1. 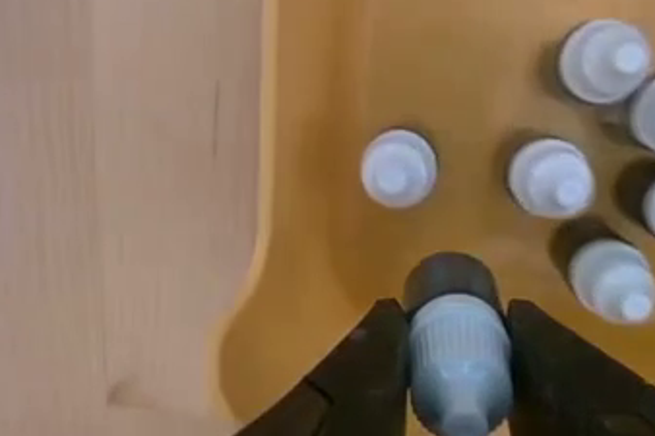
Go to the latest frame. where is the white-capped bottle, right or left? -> Right.
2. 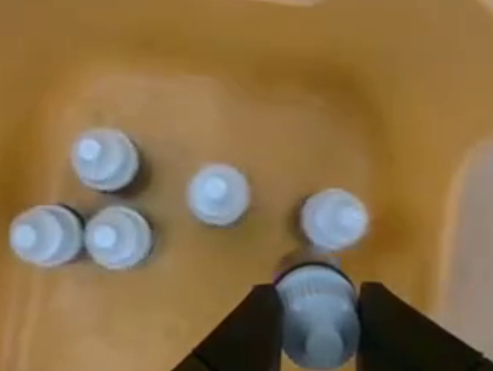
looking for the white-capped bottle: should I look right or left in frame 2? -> Left.
